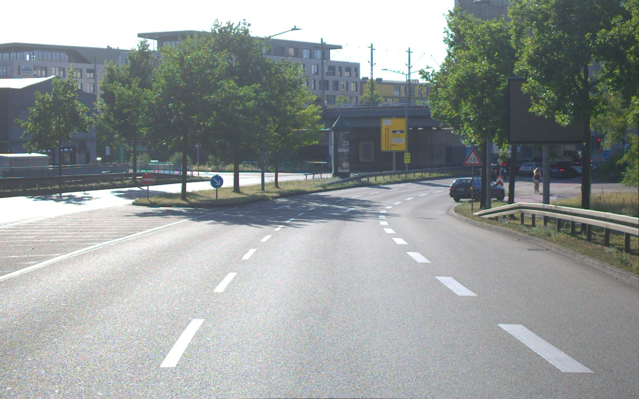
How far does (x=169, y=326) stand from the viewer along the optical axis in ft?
38.1

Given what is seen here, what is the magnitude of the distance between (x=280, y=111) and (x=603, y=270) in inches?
1772

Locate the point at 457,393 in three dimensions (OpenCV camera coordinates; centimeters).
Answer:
(101, 141, 819)

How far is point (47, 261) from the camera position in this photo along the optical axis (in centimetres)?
1964

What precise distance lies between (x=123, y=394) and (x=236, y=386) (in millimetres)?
841

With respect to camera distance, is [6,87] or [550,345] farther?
[6,87]

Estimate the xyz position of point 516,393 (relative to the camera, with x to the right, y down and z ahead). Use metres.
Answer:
(1.45, 1.43, 8.30)

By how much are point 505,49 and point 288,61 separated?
25.0m

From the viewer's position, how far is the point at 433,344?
10744mm

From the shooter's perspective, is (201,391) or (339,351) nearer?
(201,391)

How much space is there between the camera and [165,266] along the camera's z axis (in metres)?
19.1

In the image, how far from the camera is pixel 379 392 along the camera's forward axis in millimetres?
8312

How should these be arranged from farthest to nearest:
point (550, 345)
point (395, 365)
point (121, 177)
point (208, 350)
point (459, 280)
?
1. point (121, 177)
2. point (459, 280)
3. point (550, 345)
4. point (208, 350)
5. point (395, 365)

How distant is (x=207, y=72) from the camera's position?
2048 inches

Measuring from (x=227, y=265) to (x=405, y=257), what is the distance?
4.43 m

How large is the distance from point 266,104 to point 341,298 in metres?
47.3

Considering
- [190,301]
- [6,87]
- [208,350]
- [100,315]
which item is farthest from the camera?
[6,87]

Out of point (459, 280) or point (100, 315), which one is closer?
point (100, 315)

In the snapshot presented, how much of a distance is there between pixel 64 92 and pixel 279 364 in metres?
59.1

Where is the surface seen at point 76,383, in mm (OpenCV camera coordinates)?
(-1782, 1386, 8441)

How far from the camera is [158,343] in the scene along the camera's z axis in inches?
410

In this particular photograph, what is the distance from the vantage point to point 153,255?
70.3 feet

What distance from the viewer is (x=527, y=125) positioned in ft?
120
